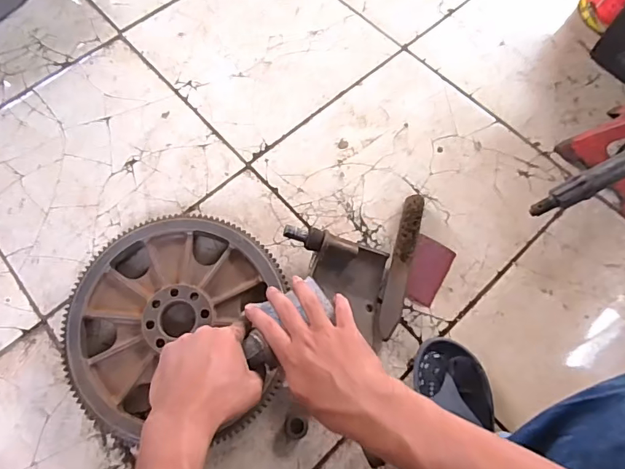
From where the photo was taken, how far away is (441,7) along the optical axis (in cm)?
94.4

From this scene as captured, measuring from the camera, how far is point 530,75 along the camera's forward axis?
89.8 cm

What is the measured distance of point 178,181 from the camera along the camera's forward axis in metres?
0.75

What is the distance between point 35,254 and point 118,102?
1.014ft

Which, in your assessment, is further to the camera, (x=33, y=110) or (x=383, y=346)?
(x=33, y=110)

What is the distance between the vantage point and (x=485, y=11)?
0.96 metres

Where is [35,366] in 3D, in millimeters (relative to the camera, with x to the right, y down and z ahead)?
(-405, 192, 630)

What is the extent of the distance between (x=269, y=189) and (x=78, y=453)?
18.86 inches

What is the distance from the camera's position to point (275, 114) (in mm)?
816

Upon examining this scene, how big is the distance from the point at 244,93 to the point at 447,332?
53.1 cm

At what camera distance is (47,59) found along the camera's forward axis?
0.80 m

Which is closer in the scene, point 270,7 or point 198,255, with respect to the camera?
point 198,255

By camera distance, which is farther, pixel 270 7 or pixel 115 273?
pixel 270 7

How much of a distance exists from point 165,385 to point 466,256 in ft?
1.74

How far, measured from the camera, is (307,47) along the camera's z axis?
0.87 meters

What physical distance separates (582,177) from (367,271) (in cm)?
30.5

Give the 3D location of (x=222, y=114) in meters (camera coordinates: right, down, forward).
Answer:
(-0.170, -0.222, 0.805)

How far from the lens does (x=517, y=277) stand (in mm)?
756

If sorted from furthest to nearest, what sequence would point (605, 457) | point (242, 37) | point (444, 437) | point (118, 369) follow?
point (242, 37)
point (118, 369)
point (605, 457)
point (444, 437)

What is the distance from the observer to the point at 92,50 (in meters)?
0.83

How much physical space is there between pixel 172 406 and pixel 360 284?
40.2 cm

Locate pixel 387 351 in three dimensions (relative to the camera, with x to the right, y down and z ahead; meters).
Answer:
(0.102, 0.166, 0.691)

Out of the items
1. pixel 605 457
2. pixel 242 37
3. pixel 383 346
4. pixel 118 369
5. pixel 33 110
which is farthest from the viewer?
pixel 242 37
